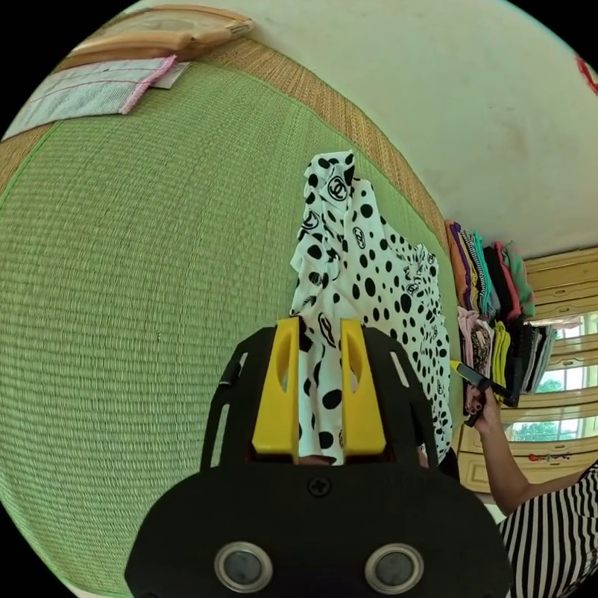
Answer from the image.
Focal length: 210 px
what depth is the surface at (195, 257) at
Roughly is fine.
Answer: Roughly 0.18 m
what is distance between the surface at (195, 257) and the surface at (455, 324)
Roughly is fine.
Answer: Roughly 0.91 m
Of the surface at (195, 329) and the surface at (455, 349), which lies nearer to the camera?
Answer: The surface at (195, 329)
